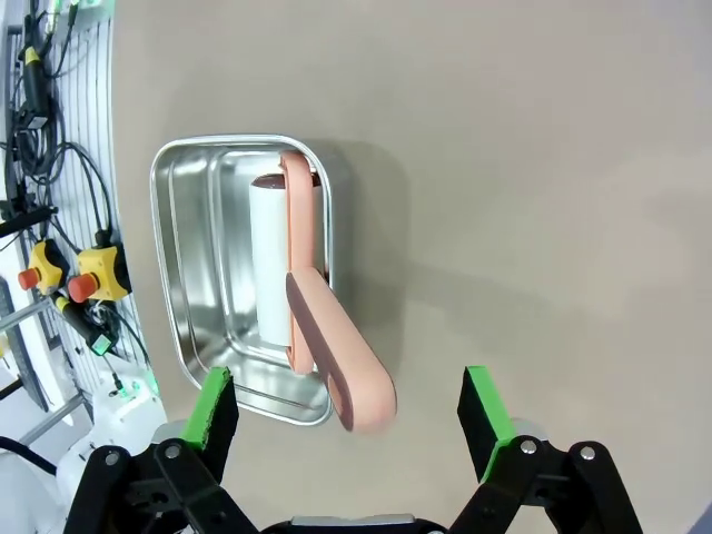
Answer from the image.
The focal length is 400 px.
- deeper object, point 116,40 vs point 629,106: Point 116,40
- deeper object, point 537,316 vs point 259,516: Point 259,516
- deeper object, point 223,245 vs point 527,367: Point 223,245
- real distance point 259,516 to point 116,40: 55 centimetres
